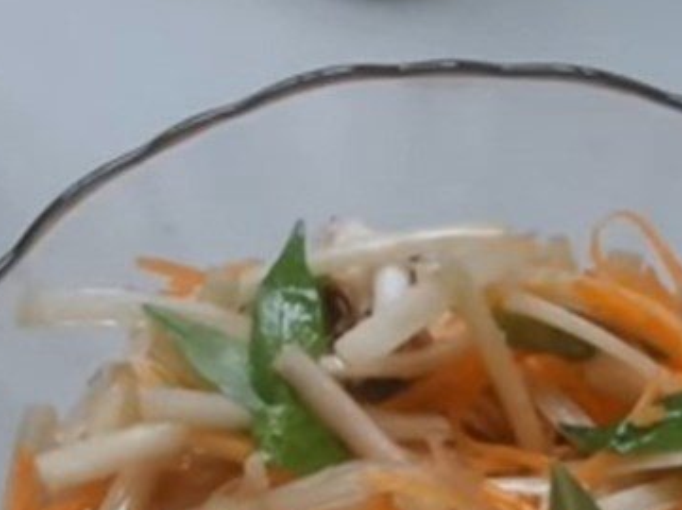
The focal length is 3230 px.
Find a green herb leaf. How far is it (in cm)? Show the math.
Pixel: (289, 329)
Endpoints: (293, 229), (297, 473)
Size in pixels = sqrt((297 - 293)^2 + (473 - 229)^2) = 244 px
Physical size ≈ 4.9 cm
Distance = focal length * physical size / size in pixels = 3230 * 4.9 / 244 = 64.9 cm
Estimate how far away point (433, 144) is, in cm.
72.4
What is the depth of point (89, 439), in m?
0.659
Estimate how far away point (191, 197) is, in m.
0.717
